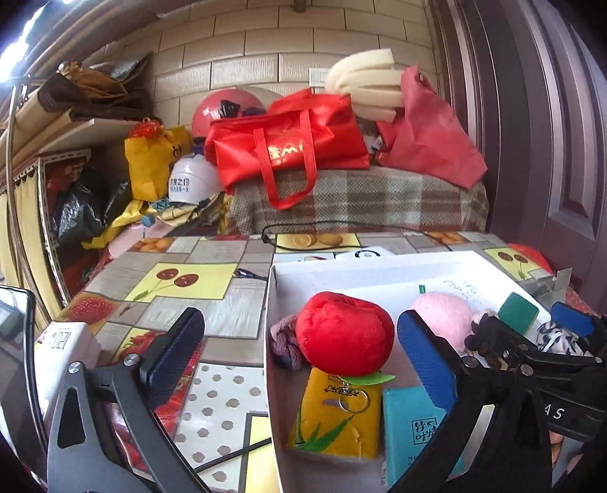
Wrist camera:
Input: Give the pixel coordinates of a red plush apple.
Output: 343,332
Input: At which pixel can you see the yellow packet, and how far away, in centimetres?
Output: 335,416, 11 centimetres
